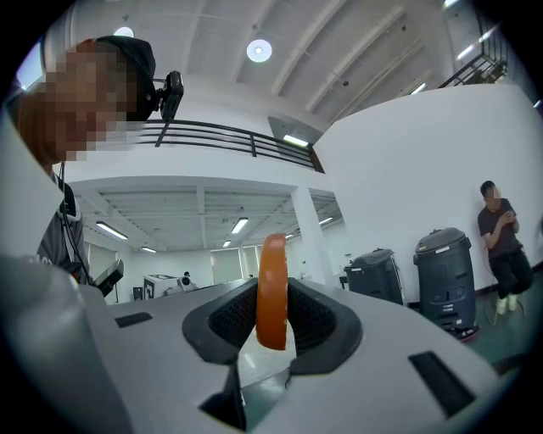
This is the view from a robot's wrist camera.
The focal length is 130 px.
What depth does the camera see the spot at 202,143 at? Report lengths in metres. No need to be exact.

1.69 m.

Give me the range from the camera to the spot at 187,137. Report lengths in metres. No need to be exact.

1.64 m.

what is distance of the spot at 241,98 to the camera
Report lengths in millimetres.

2594 mm.

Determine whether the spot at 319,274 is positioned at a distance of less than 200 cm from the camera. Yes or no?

Yes.

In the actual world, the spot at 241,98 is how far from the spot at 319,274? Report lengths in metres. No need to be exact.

4.24 m.

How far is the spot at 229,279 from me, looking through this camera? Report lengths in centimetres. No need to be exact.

576 cm.

